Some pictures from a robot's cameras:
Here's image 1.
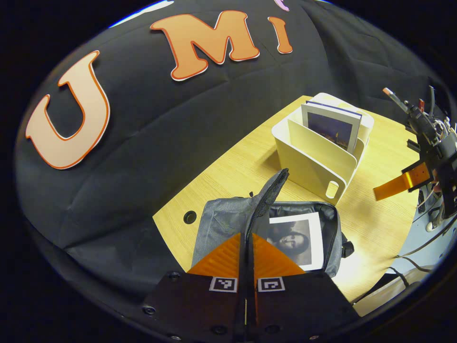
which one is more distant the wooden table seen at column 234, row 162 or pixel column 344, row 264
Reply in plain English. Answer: The wooden table seen at column 234, row 162 is more distant.
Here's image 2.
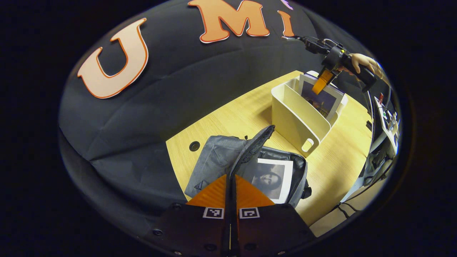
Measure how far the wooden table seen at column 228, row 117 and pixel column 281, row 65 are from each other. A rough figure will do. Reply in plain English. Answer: I'd say 579 millimeters.
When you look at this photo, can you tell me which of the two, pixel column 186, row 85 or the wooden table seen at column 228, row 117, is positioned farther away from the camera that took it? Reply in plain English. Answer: The wooden table seen at column 228, row 117 is the more distant one.
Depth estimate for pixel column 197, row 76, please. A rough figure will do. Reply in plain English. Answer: 384 millimeters, roughly.
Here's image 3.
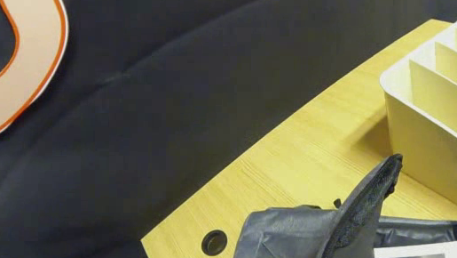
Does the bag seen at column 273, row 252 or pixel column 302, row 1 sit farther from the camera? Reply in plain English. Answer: The farther one is pixel column 302, row 1.
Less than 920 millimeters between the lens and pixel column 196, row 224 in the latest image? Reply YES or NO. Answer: YES.
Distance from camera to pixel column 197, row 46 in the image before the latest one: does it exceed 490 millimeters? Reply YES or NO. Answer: NO.
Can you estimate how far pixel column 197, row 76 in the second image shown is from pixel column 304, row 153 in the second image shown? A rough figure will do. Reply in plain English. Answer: About 519 millimeters apart.
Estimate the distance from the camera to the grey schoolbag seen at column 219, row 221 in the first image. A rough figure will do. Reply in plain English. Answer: Roughly 415 millimeters from the viewpoint.
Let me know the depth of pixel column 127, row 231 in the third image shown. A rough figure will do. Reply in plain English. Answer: Roughly 513 millimeters from the viewpoint.
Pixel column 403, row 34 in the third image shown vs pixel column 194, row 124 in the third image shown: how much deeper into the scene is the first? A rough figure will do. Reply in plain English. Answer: Looks like 227 millimeters.
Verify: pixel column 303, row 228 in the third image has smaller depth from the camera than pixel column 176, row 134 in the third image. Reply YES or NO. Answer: YES.
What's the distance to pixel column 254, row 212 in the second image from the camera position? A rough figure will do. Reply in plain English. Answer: Looks like 62 millimeters.
